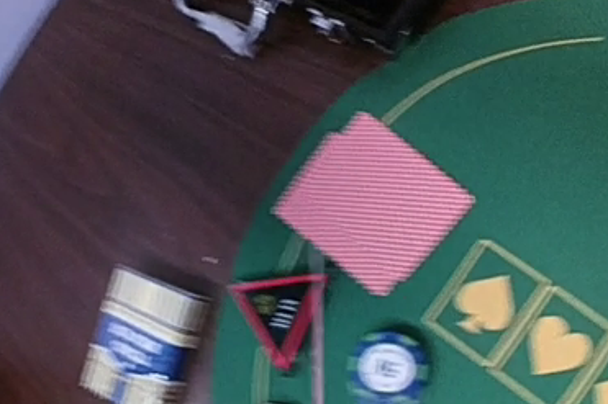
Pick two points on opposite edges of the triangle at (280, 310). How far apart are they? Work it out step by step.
Real size ~ 5.4 cm
Opposite edges: (277, 278), (287, 369)
Apparent size = sqrt((287 - 277)**2 + (369 - 278)**2) = 92 px
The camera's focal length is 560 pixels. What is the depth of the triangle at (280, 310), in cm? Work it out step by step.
Distance = focal length * real size / apparent size = 560 * 5.4 / 92 = 32.9 cm
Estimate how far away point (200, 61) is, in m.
0.404
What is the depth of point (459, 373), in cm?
28.7
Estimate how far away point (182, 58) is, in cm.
41.2
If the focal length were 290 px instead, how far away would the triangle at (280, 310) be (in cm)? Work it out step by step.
Distance = focal length * real size / apparent size = 290 * 5.4 / 92 = 17.0 cm
